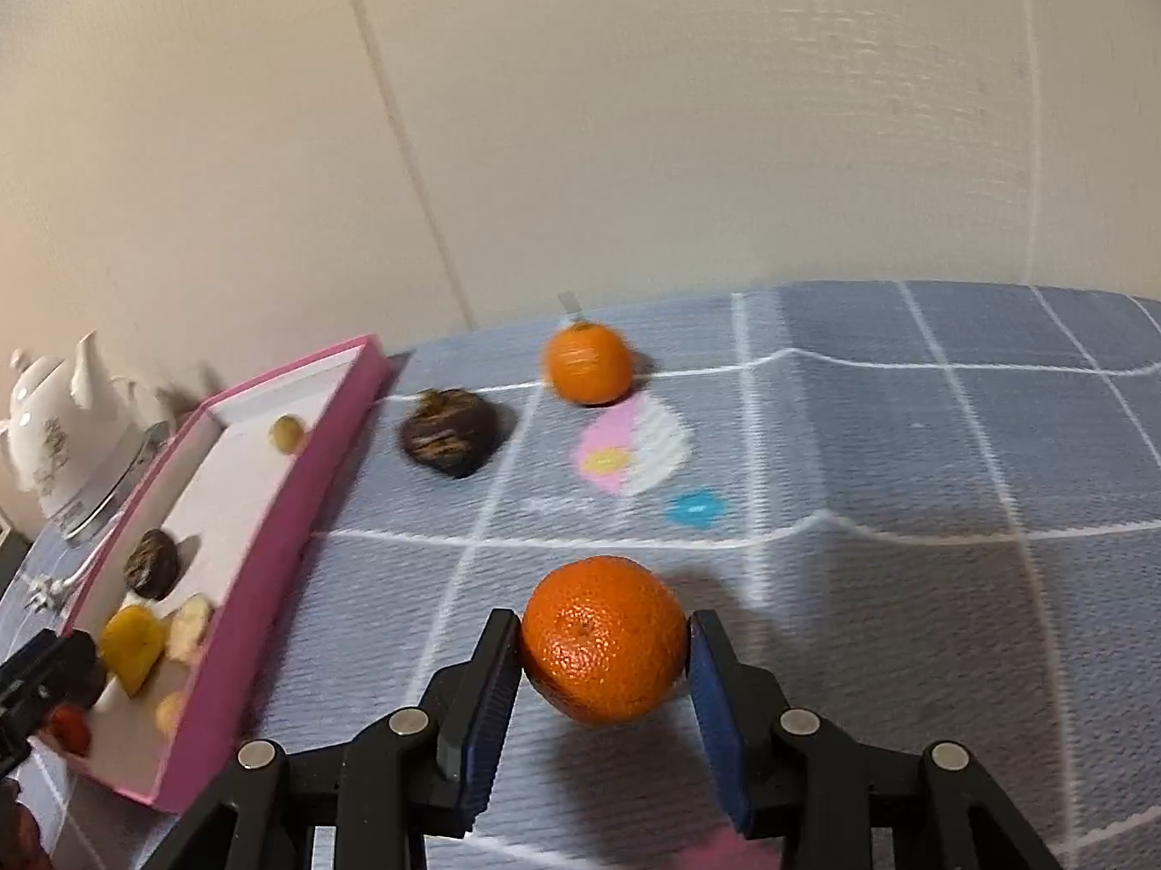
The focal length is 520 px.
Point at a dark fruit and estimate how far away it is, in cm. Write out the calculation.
Position in the image: (450, 432)
Endpoints: (412, 410), (494, 453)
Size in pixels = √((494 − 412)² + (453 − 410)²) = 93 px
Actual size ≈ 4.2 cm
Depth = focal length × actual size / size in pixels = 520 × 4.2 / 93 = 23.5 cm
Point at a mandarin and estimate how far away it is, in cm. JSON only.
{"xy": [604, 654], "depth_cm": 10.2}
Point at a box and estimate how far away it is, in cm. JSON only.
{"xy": [273, 569], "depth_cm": 19.1}
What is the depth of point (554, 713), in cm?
13.8
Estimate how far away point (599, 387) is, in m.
0.227
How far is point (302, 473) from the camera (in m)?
0.221
